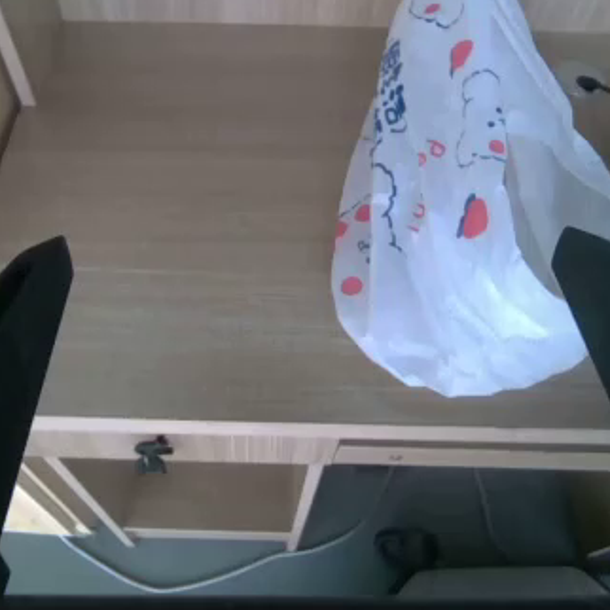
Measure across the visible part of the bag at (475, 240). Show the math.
True size ≈ 27.3 cm
Edges: (379, 70), (551, 374)
Size in the image = √((551 - 379)² + (374 - 70)²) = 349 px
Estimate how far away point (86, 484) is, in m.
0.754
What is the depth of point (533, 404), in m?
0.463
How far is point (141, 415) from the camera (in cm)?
45.6
